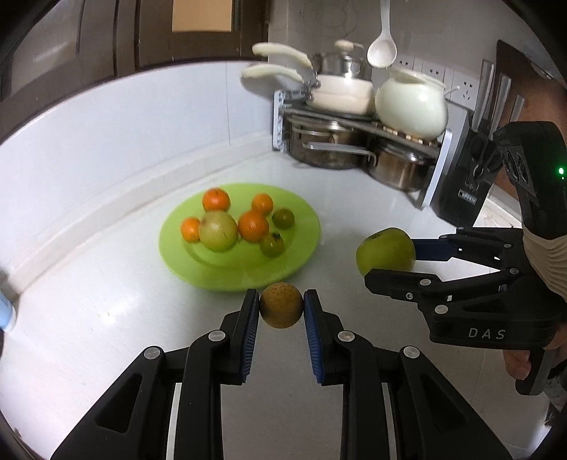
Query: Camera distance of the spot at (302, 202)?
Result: 0.332 meters
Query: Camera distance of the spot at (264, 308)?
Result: 0.115 meters
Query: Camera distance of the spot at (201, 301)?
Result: 0.221 meters
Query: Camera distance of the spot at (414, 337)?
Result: 0.188 meters
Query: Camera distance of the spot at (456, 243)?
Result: 0.137 meters
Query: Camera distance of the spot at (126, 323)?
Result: 0.188 meters
